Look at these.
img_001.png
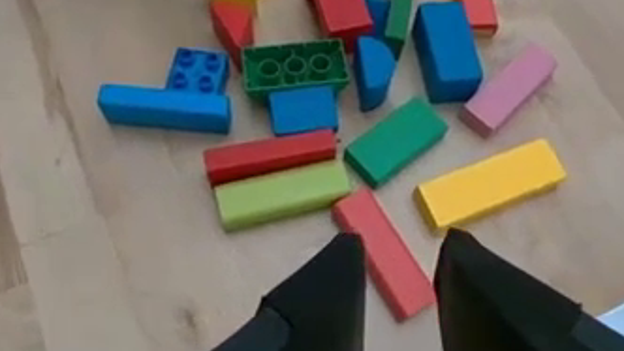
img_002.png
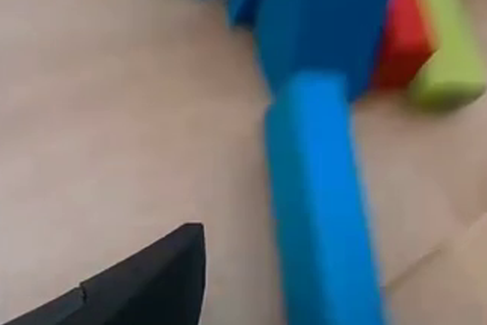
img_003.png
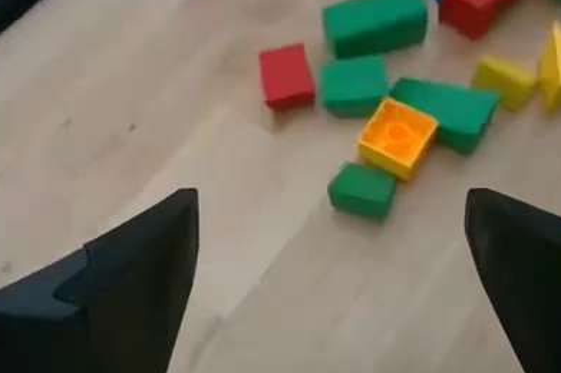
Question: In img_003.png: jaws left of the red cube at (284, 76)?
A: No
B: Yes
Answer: A

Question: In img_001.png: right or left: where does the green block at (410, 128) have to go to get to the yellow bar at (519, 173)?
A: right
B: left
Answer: A

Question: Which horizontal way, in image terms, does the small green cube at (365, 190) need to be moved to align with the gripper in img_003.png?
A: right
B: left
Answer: B

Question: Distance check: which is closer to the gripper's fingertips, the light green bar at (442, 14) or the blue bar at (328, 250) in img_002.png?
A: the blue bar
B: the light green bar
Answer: A

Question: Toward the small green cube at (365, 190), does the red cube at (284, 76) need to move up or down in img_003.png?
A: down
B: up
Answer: A

